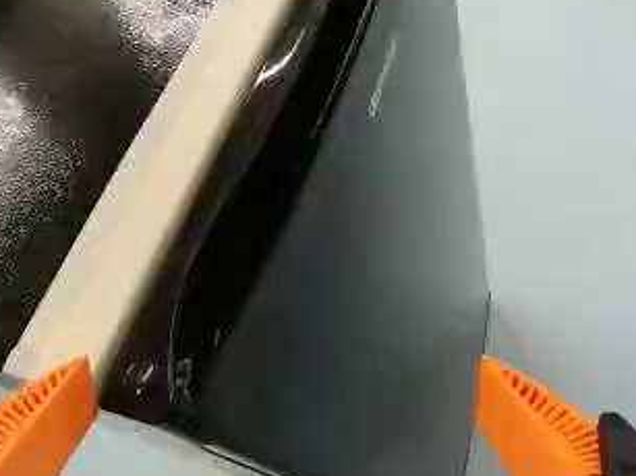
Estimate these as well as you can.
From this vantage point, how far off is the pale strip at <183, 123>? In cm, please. 24.0cm
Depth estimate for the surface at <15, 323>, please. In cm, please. 20.6cm
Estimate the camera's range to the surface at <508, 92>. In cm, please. 128.3cm
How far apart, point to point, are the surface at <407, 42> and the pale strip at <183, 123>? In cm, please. 17.7cm
